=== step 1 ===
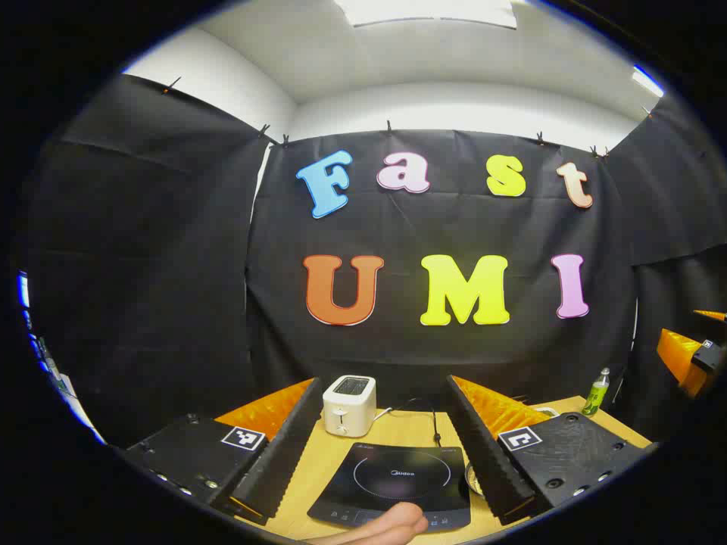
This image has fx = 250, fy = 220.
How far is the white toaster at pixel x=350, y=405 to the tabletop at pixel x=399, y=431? 215 mm
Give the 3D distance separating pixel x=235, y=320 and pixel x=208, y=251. 319 mm
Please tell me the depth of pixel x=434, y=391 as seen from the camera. 769 mm
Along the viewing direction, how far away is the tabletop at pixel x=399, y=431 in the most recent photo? 561 mm
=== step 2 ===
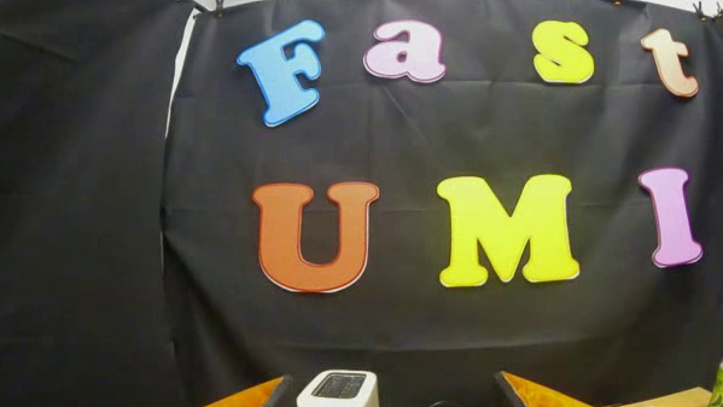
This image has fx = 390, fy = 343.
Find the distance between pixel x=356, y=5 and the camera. 1071 mm
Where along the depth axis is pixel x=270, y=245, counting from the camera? 903 mm
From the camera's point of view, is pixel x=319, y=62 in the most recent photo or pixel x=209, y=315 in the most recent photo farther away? pixel x=319, y=62 in the most recent photo
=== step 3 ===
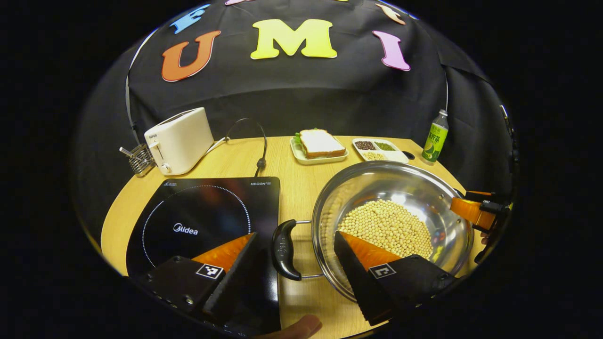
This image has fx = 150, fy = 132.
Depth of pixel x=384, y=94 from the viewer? 490 mm
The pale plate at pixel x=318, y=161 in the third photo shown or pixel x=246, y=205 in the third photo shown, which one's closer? pixel x=246, y=205 in the third photo shown
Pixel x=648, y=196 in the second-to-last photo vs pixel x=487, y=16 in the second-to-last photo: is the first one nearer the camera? yep
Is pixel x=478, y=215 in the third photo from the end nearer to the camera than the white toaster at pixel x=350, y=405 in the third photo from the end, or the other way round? the white toaster at pixel x=350, y=405 in the third photo from the end
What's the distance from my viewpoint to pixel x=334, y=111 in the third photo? 557 mm
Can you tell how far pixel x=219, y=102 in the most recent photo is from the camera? 468 mm
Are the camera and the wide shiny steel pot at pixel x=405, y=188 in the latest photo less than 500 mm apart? yep
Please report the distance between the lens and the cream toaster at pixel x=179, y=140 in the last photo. 271 mm
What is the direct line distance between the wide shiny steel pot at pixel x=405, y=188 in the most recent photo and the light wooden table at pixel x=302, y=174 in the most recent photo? 213 mm
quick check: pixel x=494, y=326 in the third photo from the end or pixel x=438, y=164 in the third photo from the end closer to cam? pixel x=494, y=326 in the third photo from the end
